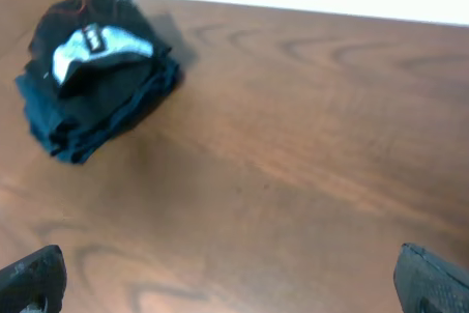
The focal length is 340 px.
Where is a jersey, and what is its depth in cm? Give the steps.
Position in the image: (96, 72)
Endpoints: (41, 19), (131, 127)
Size in pixels = √((131 - 41)² + (127 - 19)²) = 141 px
Real size ≈ 24.4 cm
Depth = focal length × real size / size in pixels = 340 × 24.4 / 141 = 58.8 cm
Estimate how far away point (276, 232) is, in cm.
42.9
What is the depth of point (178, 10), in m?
0.750
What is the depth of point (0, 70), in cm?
83.0
